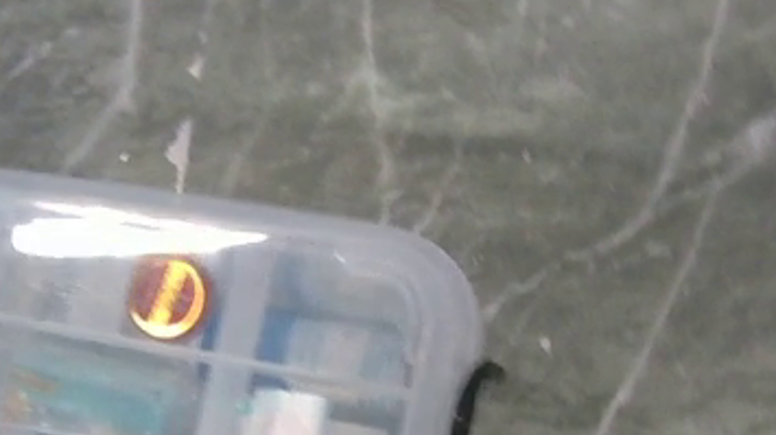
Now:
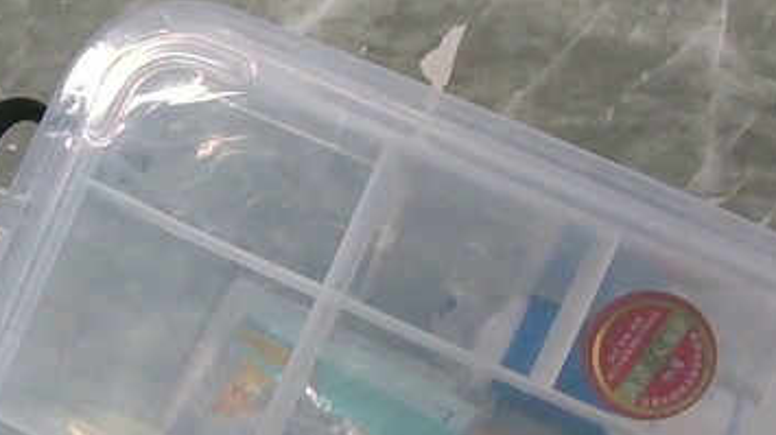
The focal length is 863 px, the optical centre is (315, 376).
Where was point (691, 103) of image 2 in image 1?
[363, 127]
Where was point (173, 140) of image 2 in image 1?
out of view
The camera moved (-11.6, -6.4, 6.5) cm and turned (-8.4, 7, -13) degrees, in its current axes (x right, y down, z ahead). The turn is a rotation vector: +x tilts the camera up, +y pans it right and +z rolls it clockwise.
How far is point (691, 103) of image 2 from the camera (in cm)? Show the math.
In image 1: (363, 127)
Lens distortion: small
Without the rotation = (363, 127) rotated by (8.4, -7, 13) degrees = (330, -9)
Parallax in x = 330 − 691 = -361 px
Pixels from centre = 330 − 315 = 15 px
Depth = (focal length × move right − pixels from centre × move ahead) ÷ parallax = (863 × (-11.6) − 15 × 6.5) ÷ (-361) = (-10010.8 − 97.5) ÷ (-361) = -10108.3 ÷ (-361) = 28.0 cm
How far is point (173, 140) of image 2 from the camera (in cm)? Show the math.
In image 1: out of view, so can't triangulate
Estimated depth ≈ 16.3 cm
